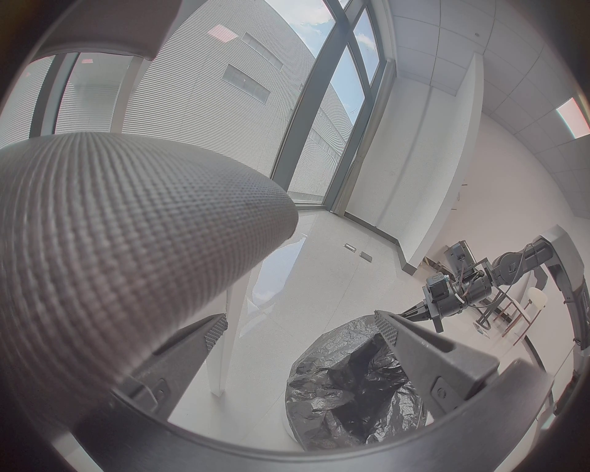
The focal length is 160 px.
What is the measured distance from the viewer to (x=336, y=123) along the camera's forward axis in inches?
67.14

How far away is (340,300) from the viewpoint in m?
0.71

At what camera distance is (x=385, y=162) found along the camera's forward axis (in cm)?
226.2

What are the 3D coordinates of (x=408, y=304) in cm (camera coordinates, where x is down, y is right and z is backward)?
(45.3, 75.8, -86.5)

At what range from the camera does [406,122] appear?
192.4 cm

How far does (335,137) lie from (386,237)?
1.78m

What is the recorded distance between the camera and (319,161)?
1863 mm

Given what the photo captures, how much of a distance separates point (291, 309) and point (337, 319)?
202 mm

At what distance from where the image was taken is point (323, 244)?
1254 millimetres

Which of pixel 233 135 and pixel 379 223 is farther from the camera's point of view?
pixel 379 223

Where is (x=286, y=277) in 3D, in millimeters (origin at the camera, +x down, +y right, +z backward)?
(189, -36, -733)

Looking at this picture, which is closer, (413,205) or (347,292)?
(347,292)

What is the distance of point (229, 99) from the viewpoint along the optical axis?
2.259 ft

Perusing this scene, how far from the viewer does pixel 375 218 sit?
8.363ft

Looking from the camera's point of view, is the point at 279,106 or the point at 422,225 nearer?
the point at 279,106

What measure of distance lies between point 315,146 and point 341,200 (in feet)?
3.67

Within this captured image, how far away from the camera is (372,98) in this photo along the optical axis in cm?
186.2

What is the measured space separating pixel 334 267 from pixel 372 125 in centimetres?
235.3

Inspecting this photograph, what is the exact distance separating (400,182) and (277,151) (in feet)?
6.95

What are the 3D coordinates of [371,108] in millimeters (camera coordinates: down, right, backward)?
(-2012, 1222, -1919)

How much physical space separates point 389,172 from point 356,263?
201.0cm

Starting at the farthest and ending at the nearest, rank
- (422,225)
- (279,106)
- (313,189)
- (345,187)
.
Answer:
(345,187) > (313,189) > (422,225) > (279,106)

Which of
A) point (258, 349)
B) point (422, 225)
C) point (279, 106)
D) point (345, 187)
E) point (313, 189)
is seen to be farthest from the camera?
point (345, 187)
